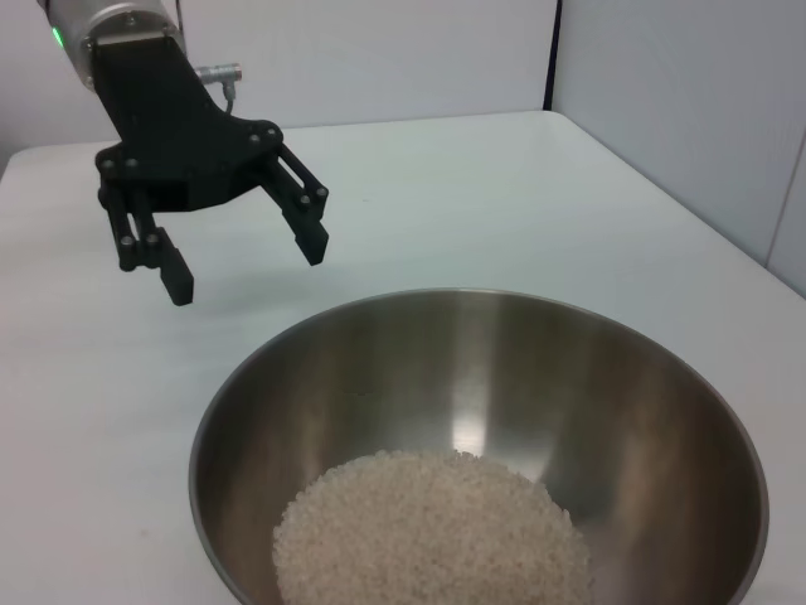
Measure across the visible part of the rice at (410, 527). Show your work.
Real span ≈ 14.3 cm
Opposite edges: (276, 527), (573, 527)
Span in pixels = 573 − 276 = 297 px
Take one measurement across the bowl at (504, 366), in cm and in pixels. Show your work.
Real span ≈ 22.0 cm
Opposite edges: (193, 447), (753, 447)
Span in pixels = 753 − 193 = 560 px
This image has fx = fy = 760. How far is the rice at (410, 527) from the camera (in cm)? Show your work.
Distance = focal length × real span ÷ span in pixels = 760 × 14.3 ÷ 297 = 36.6 cm
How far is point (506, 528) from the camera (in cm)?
37.9
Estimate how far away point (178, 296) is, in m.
0.374
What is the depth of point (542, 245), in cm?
63.1
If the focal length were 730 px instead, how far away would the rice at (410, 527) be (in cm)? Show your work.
Distance = focal length × real span ÷ span in pixels = 730 × 14.3 ÷ 297 = 35.1 cm
